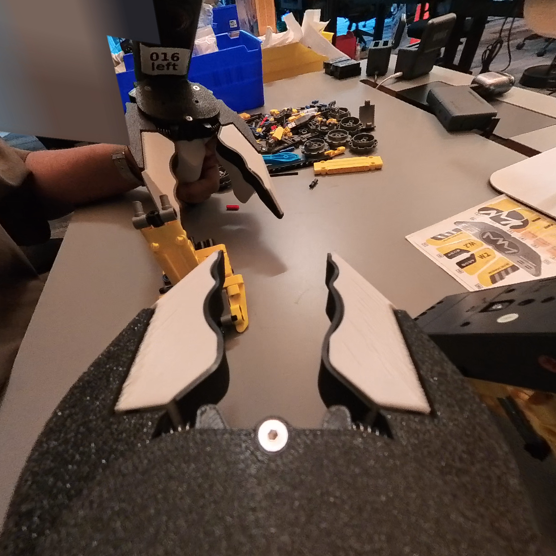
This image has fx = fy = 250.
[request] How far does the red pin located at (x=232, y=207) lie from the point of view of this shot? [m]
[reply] around 0.308m
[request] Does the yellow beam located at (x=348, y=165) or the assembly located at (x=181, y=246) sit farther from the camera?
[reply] the yellow beam
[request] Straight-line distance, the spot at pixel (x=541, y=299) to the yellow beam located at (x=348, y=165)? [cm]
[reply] around 27.3cm
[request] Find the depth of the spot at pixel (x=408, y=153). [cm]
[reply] around 34.4cm
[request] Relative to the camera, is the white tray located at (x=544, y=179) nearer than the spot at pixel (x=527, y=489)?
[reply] no
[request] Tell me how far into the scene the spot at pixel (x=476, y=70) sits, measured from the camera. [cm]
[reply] around 231.5cm
